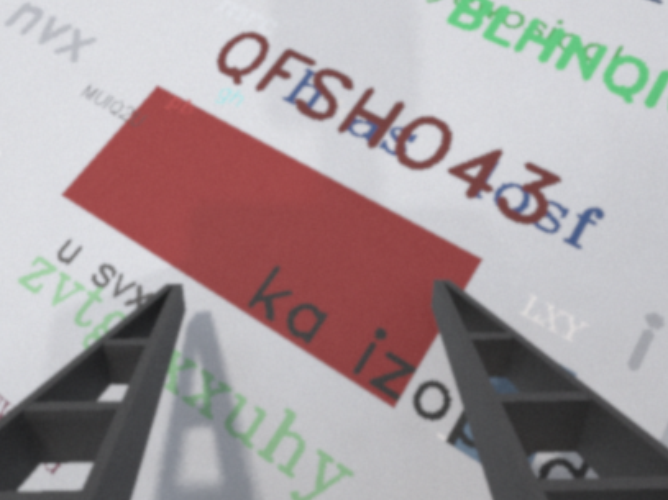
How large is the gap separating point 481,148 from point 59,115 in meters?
0.102

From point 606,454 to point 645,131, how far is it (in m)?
0.080

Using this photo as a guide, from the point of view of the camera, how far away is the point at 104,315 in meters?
0.121

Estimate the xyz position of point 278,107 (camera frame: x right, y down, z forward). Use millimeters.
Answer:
(-13, -34, 138)

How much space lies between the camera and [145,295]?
0.401ft

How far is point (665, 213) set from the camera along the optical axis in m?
0.122

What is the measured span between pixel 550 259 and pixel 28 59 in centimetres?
13.7

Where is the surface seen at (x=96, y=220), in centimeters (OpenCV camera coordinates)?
(-5.4, -0.7, 13.0)

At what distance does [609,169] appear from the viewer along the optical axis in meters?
0.127

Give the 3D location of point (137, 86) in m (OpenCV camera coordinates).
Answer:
(-0.049, -0.041, 0.144)

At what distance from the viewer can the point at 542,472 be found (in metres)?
0.104

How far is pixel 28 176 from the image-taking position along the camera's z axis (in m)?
0.136

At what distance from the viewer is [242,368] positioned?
0.115 meters

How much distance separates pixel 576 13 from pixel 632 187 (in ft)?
0.159

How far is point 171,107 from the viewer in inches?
5.53

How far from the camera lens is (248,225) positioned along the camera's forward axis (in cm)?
12.7
